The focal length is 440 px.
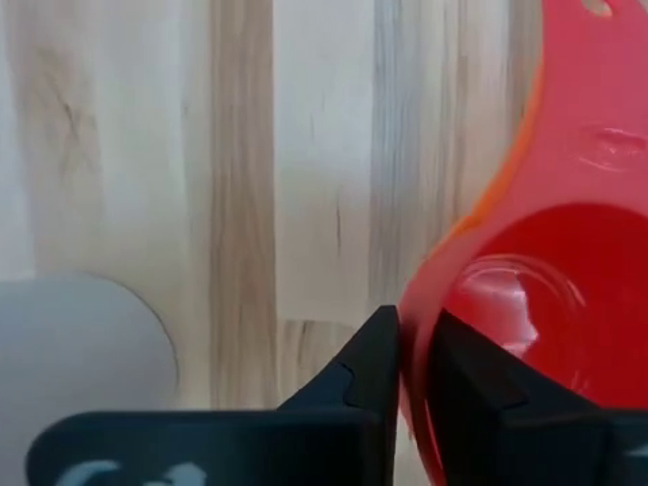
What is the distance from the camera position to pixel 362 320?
196 mm

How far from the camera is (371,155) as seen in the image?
185 millimetres

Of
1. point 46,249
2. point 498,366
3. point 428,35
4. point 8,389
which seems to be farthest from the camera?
point 46,249

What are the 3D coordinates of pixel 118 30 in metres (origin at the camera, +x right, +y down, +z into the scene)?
(-0.093, -0.097, 0.209)

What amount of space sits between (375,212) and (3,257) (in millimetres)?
200

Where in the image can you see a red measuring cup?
[605, 297]

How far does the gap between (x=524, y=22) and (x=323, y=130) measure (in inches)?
3.52

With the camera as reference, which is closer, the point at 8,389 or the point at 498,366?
the point at 498,366

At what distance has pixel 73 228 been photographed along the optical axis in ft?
0.759

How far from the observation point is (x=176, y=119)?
0.680ft

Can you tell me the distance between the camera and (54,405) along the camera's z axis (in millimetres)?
147

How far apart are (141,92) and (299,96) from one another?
0.076m

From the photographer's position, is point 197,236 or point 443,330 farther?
point 197,236

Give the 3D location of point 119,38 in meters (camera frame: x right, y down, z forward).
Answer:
(-0.093, -0.093, 0.209)

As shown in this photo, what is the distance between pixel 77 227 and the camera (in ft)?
0.757

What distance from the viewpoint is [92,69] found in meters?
0.216

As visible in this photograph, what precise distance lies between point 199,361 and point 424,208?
0.133 m

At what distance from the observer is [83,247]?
232 millimetres
